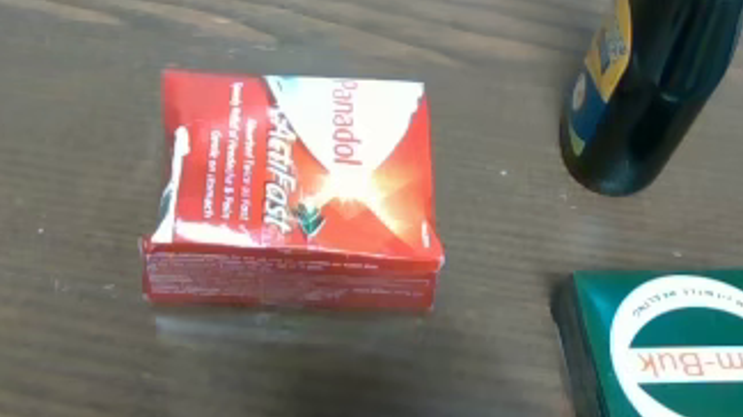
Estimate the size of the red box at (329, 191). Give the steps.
Real size ≈ 7.7 cm
Edges: (165, 186), (431, 195)
Size in the image = sqrt((431 - 165)^2 + (195 - 186)^2) = 266 px
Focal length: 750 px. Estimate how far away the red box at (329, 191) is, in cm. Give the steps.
Depth = focal length * real size / size in the image = 750 * 7.7 / 266 = 21.7 cm
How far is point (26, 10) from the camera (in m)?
0.297
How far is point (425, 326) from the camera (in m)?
0.231
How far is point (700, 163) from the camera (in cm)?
28.0
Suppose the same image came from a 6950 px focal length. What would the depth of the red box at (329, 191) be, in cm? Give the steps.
Depth = focal length * real size / size in the image = 6950 * 7.7 / 266 = 201.2 cm
